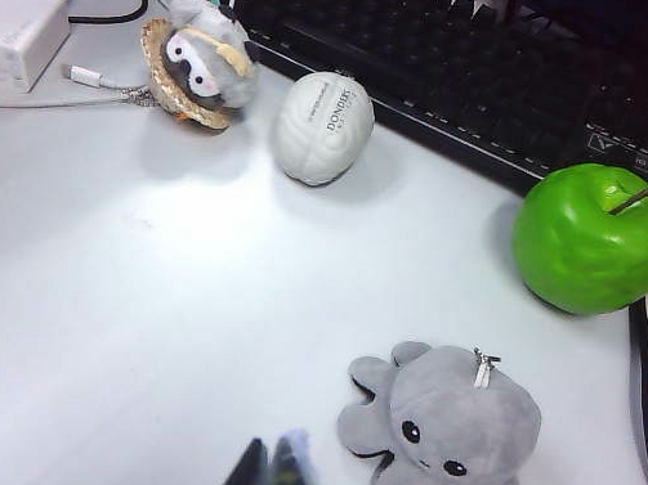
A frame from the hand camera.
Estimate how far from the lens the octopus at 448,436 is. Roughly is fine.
23 centimeters
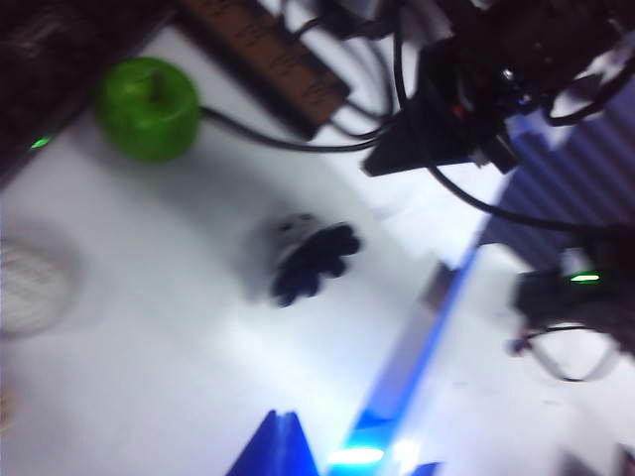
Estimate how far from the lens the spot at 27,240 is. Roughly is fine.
33 centimeters
